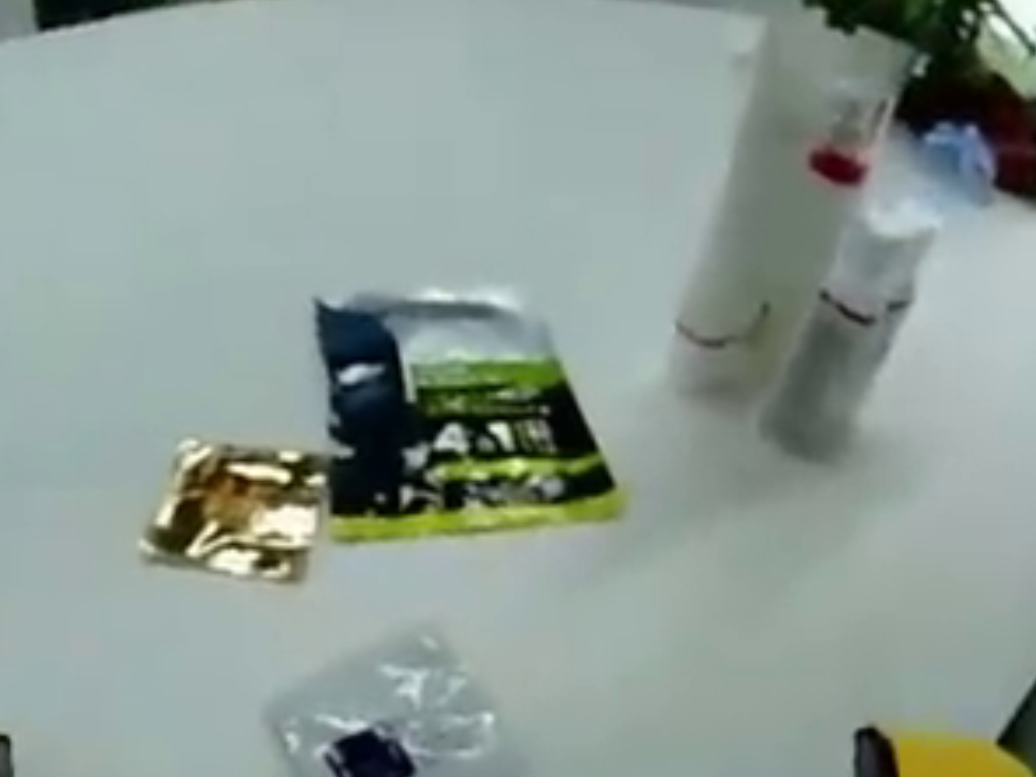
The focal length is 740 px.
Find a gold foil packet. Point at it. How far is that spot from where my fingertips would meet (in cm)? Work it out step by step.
Where the fingertips would meet: pixel (396, 711), depth ≈ 12.4 cm
Gold foil packet: pixel (243, 509), depth ≈ 28.1 cm
Forward = object depth − fingertip depth = 28.1 − 12.4 = 15.7 cm
Right of the fingertips ≈ -6.2 cm
Down from the fingertips ≈ -1.8 cm
Straight-line distance = √(forward² + right² + down²) = √(15.7² + (-6.2)² + (-1.8)²) = 17.0 cm
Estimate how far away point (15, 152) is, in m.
0.523
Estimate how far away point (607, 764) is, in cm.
21.6
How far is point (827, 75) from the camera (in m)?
0.251
